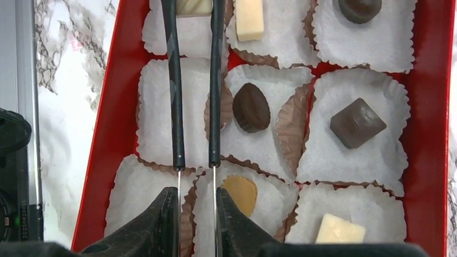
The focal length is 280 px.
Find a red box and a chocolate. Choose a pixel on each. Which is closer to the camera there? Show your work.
Red box: at (424, 139), depth ~ 16.0 cm
Chocolate: at (251, 106), depth ~ 20.7 cm
Compare the depths: 16.0 < 20.7
Answer: red box
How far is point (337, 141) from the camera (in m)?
0.202
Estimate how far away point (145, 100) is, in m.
0.219
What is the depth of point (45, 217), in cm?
24.1
